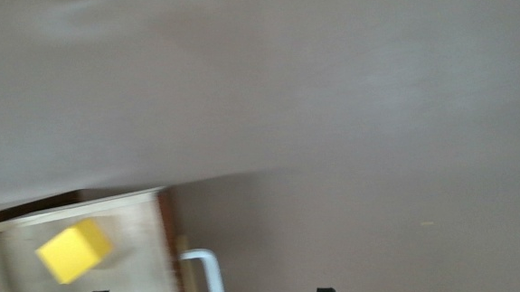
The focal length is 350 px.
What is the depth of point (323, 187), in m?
0.516
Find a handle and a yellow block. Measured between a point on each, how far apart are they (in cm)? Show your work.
Handle: at (208, 258), depth ≈ 39.9 cm
Yellow block: at (81, 246), depth ≈ 38.1 cm
Difference across the image ≈ 13.8 cm
Depth difference = 39.9 − 38.1 = 1.8 cm
Straight-line distance = √(difference across the image² + depth difference²) = √(13.8² + 1.8²) = 13.9 cm
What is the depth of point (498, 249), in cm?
50.2
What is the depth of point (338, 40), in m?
0.495
